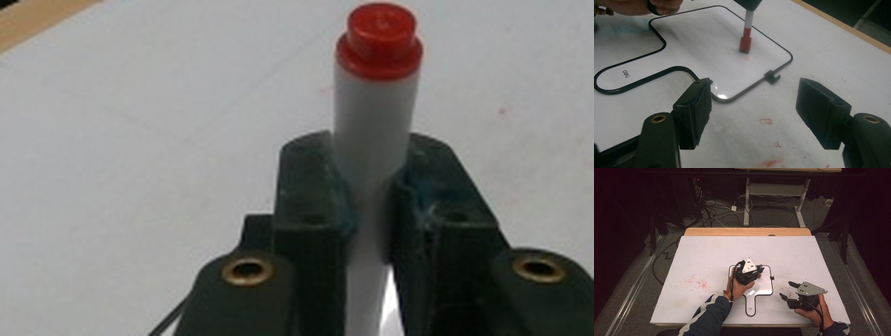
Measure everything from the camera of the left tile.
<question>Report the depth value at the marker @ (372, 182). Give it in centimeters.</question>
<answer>9.8 cm</answer>
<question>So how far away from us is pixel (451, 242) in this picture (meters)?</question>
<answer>0.081 m</answer>
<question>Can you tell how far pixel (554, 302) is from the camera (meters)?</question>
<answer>0.068 m</answer>
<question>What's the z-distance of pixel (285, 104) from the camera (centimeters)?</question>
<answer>28.0 cm</answer>
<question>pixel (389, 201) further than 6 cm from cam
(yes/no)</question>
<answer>yes</answer>
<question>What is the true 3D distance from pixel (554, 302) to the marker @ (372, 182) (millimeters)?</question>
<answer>38 mm</answer>
